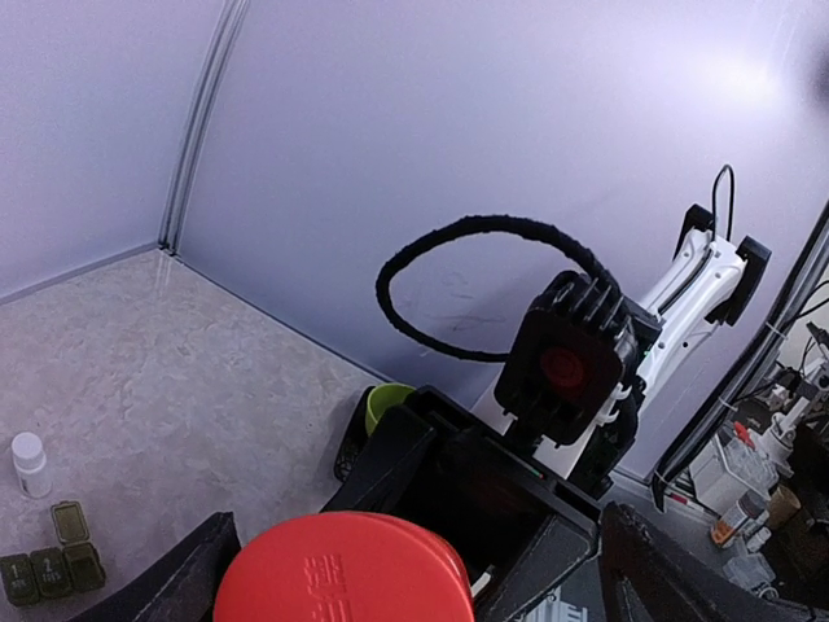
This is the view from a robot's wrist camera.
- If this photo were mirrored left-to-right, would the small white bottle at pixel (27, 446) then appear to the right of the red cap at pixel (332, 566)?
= yes
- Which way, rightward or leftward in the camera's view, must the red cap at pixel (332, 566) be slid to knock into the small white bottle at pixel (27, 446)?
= leftward
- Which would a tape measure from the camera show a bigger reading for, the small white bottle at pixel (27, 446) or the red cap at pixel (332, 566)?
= the small white bottle
